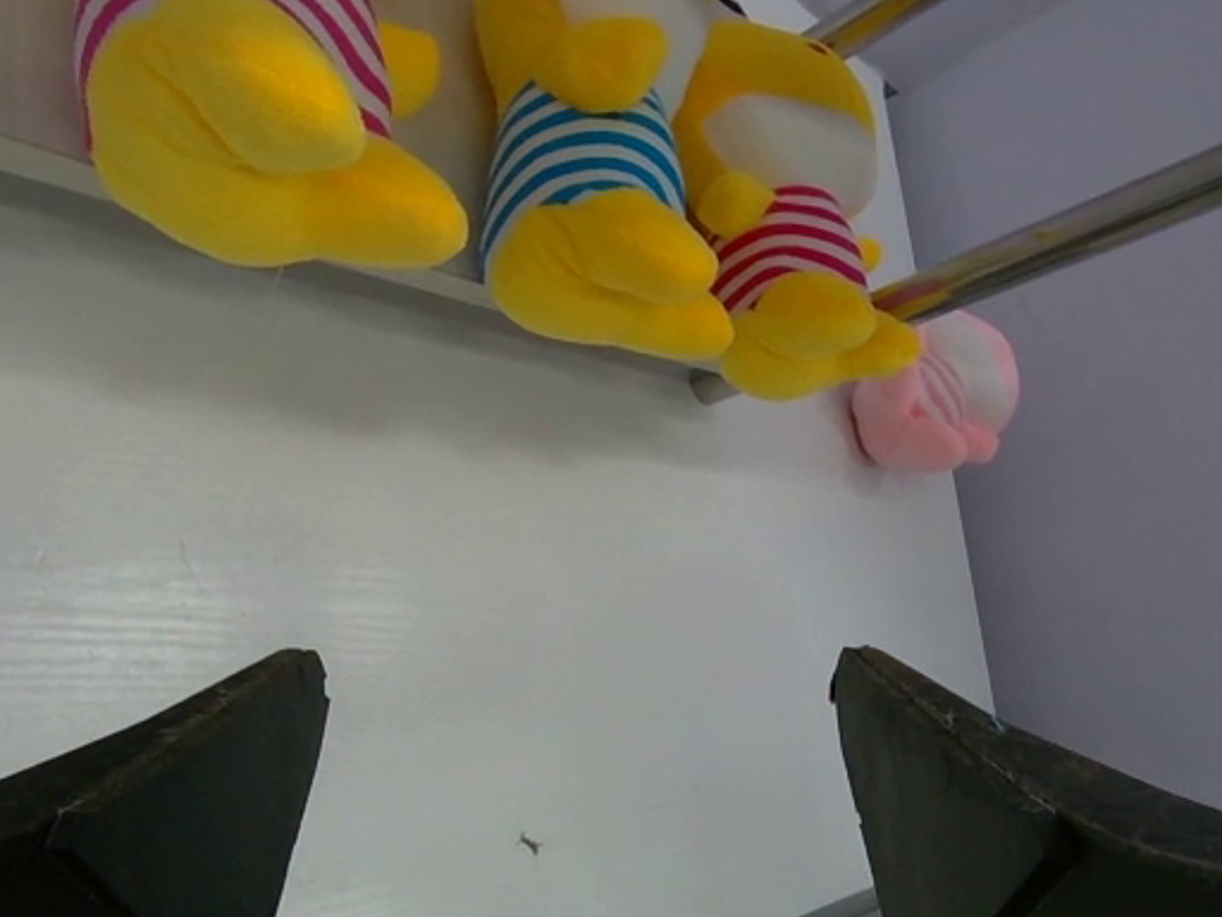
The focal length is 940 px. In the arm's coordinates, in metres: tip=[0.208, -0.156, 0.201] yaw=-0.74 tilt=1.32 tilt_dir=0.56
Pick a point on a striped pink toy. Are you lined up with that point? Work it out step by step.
Striped pink toy: pixel (352, 17)
Going straight down, the gripper lands at: (121, 763)
Gap right in the picture ≈ -0.015 m (measured parallel to the ground, though from here the point appears right of the landing spot)
Gap up in the picture ≈ 0.180 m
Picture right, in the arm's axes = (cos(yaw), sin(yaw)) = (cos(-0.74), sin(-0.74)) = (0.738, -0.674)
Picture up, in the arm's axes = (-sin(yaw), cos(yaw)) = (0.674, 0.738)
Move = gap right × picture right + gap up × picture up = -0.015 × (0.738, -0.674) + 0.180 × (0.674, 0.738) = (0.110, 0.143) m
Target = tip + move = (0.208, -0.156) + (0.110, 0.143) = (0.318, -0.013) m
Length of the move = √(0.110² + 0.143²) = 0.180 m
Lined up (within 0.02 m)? 0.180 ≥ 0.02, so no
